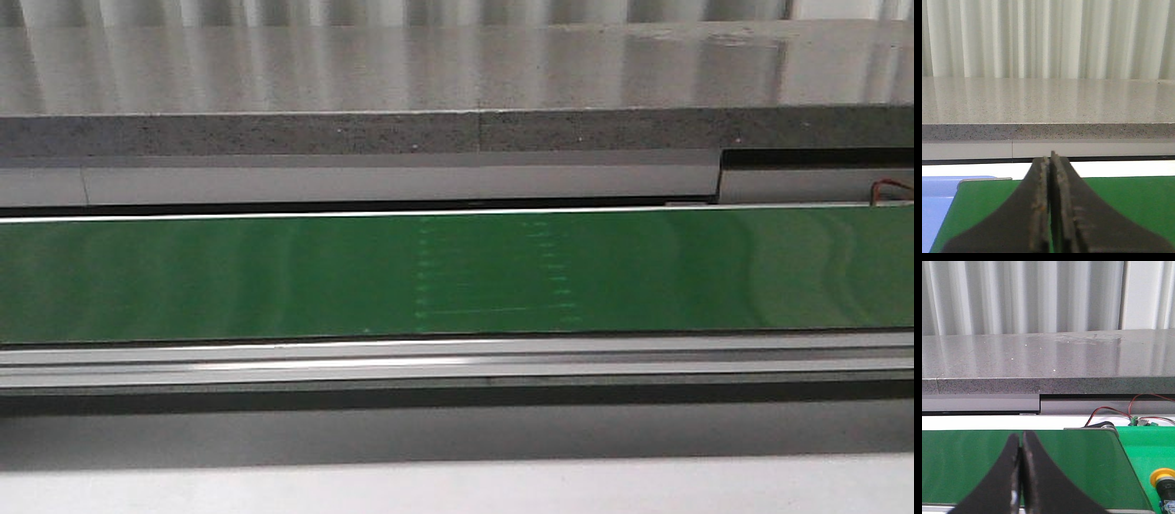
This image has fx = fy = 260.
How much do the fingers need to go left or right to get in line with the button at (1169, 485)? Right by 7.3 in
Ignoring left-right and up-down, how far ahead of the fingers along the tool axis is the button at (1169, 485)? Roughly 6.6 in
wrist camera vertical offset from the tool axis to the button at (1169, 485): Down by 6.7 in
